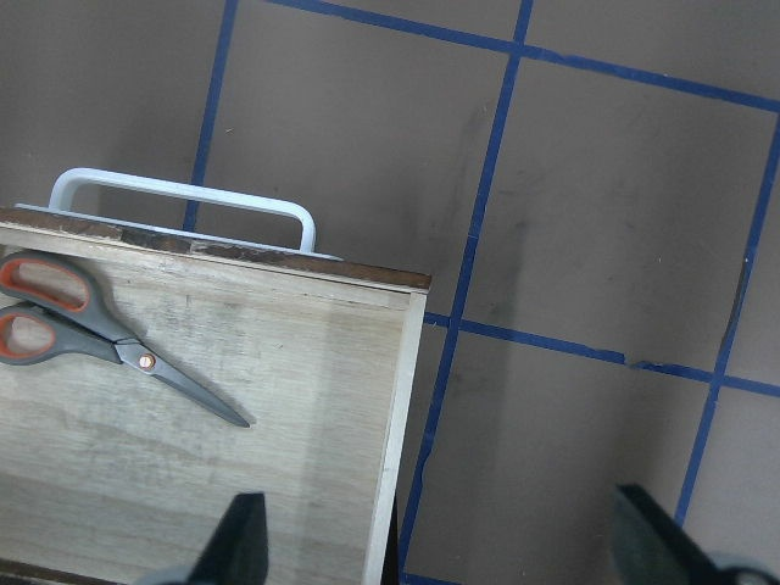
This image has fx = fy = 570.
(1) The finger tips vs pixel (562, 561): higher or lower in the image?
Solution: higher
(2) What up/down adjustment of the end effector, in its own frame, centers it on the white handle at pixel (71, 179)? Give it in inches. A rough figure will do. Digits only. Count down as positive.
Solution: -4
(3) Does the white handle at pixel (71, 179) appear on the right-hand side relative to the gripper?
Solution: no
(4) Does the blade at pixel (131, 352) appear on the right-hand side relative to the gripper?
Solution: no
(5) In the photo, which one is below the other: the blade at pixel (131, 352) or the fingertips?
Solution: the fingertips
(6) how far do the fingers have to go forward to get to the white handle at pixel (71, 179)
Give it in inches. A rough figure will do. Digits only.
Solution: 8
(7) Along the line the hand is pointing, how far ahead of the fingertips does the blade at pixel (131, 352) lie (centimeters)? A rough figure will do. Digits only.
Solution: 21
